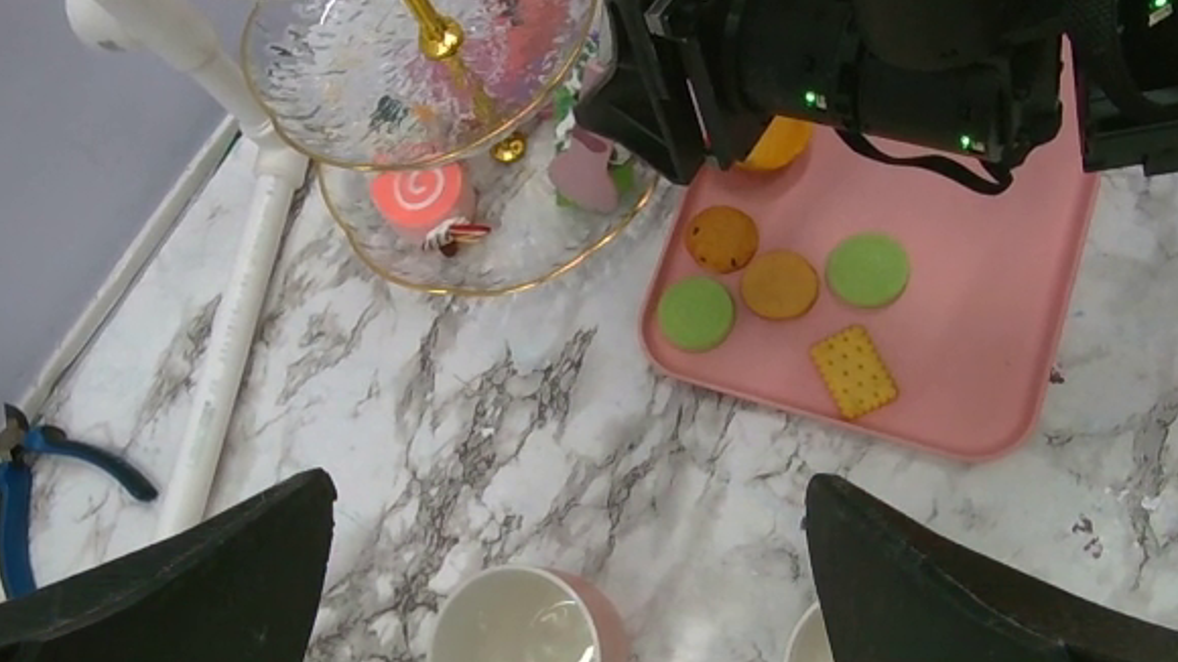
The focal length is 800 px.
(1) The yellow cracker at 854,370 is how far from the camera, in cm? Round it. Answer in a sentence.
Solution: The depth of the yellow cracker at 854,370 is 44 centimetres.
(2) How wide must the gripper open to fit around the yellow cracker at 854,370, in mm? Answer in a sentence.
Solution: The breadth of the yellow cracker at 854,370 is about 34 millimetres.
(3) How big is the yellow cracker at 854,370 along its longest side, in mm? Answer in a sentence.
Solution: The true length of the yellow cracker at 854,370, not its pixel size, is 49 millimetres.
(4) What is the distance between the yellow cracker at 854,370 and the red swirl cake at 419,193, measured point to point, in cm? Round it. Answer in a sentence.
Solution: Going straight from the yellow cracker at 854,370 to the red swirl cake at 419,193 covers 29 centimetres.
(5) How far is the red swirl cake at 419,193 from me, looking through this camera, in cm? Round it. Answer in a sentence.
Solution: Measured from the camera, the red swirl cake at 419,193 is 51 centimetres away.
